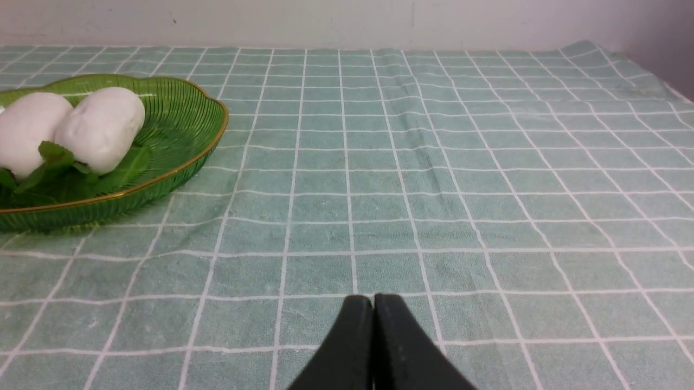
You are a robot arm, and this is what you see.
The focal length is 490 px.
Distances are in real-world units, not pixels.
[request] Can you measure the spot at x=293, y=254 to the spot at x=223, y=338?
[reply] About 8.2 centimeters
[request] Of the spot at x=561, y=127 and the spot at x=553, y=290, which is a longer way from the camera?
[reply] The spot at x=561, y=127
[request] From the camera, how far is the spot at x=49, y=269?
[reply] About 32.9 centimeters
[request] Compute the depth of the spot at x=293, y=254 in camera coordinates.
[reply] About 35.1 centimeters
